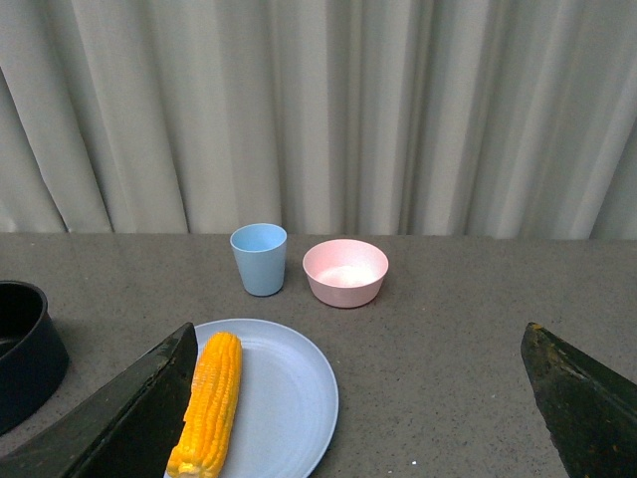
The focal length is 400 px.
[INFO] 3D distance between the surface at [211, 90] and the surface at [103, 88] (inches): 6.1
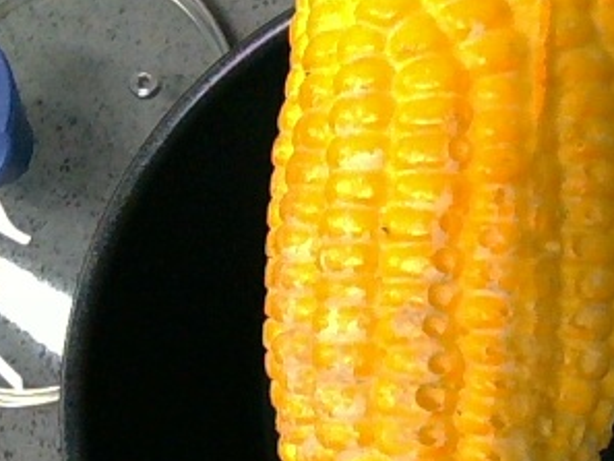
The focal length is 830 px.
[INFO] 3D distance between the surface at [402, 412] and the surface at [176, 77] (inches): 9.0
